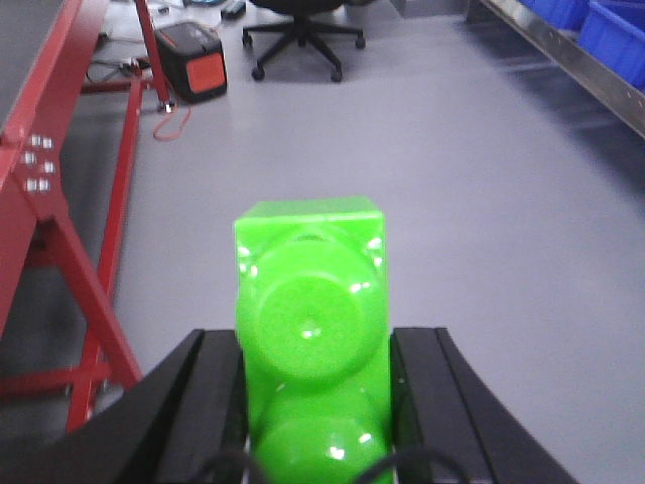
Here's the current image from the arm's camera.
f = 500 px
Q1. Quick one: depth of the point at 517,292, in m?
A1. Approx. 1.474 m

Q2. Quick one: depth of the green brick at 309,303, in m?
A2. Approx. 0.095 m

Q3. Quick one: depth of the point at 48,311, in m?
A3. Approx. 1.424 m

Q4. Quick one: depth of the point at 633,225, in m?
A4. Approx. 1.671 m

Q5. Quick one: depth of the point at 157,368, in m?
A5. Approx. 0.103 m

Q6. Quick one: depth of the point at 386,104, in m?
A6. Approx. 2.207 m

